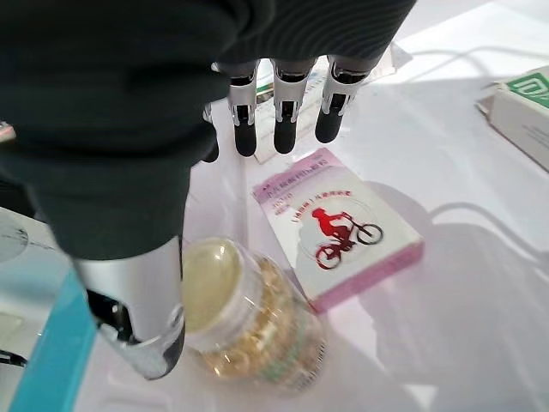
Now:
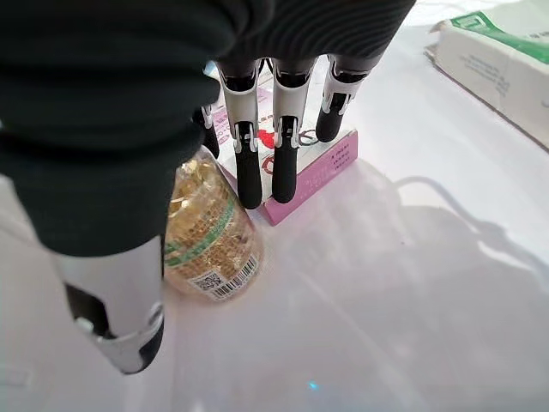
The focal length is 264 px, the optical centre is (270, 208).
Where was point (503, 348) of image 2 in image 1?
out of view
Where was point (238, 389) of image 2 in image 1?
out of view
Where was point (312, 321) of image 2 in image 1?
out of view
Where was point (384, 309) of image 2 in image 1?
out of view
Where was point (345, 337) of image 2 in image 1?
out of view
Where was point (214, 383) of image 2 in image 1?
out of view
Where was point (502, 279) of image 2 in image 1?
out of view
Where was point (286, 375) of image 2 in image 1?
out of view
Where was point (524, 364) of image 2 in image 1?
out of view
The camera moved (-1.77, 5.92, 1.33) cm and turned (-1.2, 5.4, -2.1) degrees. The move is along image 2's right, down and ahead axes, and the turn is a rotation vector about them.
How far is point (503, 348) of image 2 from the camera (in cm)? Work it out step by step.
Match in image 1: out of view, so can't triangulate
Depth ≈ 8.5 cm
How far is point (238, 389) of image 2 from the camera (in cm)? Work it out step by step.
Match in image 1: out of view, so can't triangulate
Depth ≈ 10.2 cm
